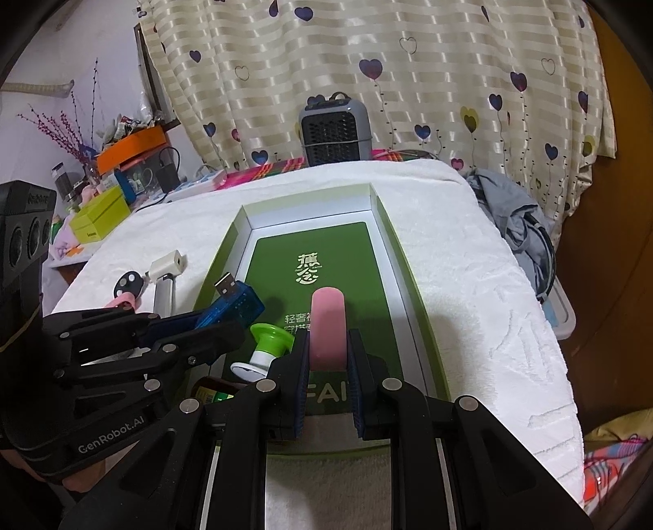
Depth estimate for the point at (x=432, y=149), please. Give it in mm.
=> 623 mm.
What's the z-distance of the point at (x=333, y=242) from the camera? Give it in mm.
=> 242 mm.
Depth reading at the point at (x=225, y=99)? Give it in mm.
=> 591 mm.
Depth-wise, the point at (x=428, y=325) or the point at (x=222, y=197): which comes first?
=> The point at (x=428, y=325).
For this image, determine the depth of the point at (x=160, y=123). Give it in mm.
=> 648 mm.
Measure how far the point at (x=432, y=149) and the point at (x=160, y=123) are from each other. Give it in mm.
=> 934 mm.
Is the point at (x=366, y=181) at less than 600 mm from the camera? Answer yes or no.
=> Yes.
